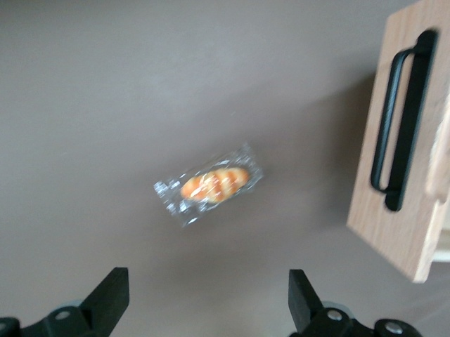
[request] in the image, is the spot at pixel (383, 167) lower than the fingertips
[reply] no
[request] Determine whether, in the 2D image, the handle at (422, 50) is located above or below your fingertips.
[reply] above
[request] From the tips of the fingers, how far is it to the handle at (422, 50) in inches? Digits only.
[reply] 13.4
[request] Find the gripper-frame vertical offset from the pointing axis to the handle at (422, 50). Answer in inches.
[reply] up 6.5
